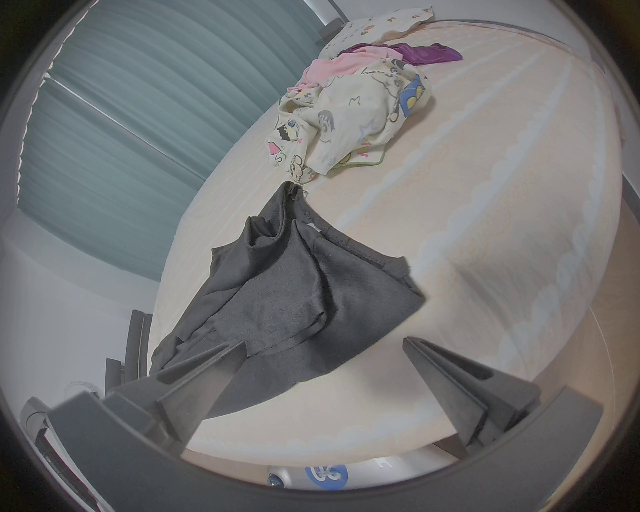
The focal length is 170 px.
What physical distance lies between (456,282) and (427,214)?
0.175 feet

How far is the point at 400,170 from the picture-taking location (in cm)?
14.3

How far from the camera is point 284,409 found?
0.113 m

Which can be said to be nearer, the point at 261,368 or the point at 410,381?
the point at 410,381

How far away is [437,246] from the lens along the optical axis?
101 millimetres

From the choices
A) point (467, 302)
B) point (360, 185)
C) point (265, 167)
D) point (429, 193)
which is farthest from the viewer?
point (265, 167)

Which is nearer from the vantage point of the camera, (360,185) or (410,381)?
(410,381)

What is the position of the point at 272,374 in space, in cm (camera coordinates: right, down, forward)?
(-3.9, 9.9, 12.5)

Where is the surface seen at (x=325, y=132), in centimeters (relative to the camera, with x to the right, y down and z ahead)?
(0.6, -13.6, 16.5)

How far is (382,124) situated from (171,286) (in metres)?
0.741

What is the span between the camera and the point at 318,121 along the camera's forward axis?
17.0cm

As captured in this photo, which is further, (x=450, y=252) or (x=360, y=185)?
(x=360, y=185)

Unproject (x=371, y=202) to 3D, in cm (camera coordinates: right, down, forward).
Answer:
(4.7, -4.9, 14.9)

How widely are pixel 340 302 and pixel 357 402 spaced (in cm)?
6.9

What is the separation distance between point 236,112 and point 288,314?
1.643m

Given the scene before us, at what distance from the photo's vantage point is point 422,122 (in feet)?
0.484

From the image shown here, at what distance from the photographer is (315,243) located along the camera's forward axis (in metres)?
0.151

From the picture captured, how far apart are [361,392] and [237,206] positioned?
0.386 meters

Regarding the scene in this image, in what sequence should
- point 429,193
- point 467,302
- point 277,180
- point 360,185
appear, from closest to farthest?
1. point 467,302
2. point 429,193
3. point 360,185
4. point 277,180

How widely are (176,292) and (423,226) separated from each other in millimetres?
618

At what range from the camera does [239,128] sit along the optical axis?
45.25 inches

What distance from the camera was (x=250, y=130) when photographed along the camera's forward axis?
82.8 centimetres

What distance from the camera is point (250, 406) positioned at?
0.433ft
